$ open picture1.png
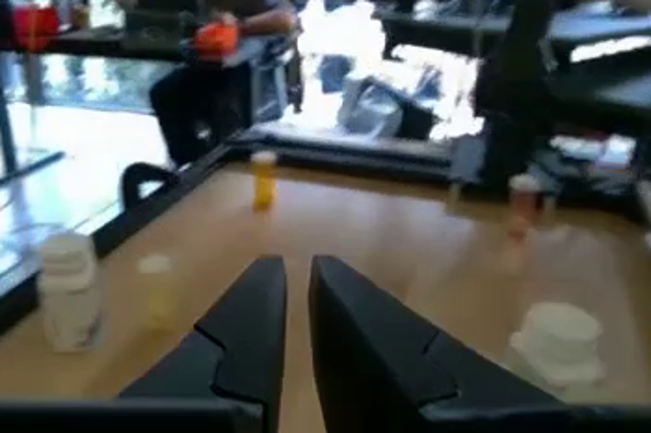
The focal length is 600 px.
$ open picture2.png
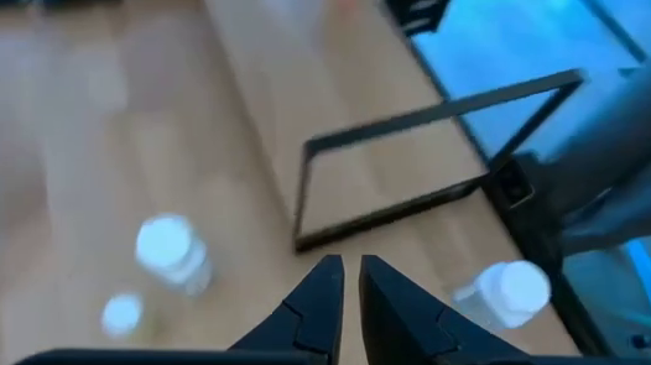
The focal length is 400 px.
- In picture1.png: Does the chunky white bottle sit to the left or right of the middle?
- Left.
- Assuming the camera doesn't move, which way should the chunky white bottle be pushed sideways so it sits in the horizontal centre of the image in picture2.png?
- Left.
